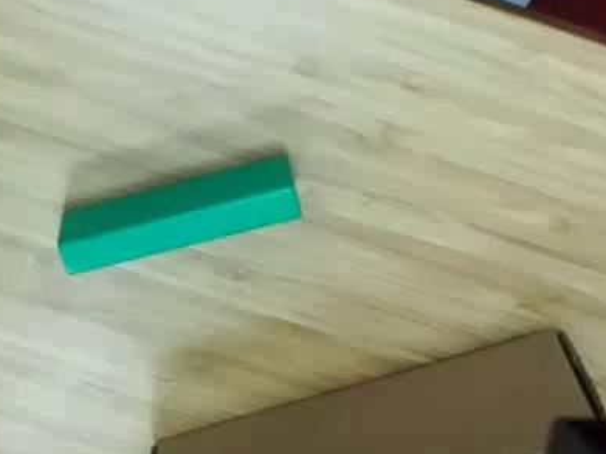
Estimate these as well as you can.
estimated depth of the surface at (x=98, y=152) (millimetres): 440
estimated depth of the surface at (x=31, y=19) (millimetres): 411
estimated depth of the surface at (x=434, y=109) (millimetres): 447
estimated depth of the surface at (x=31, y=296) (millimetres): 467
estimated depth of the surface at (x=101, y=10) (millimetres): 413
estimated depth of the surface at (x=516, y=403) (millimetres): 453
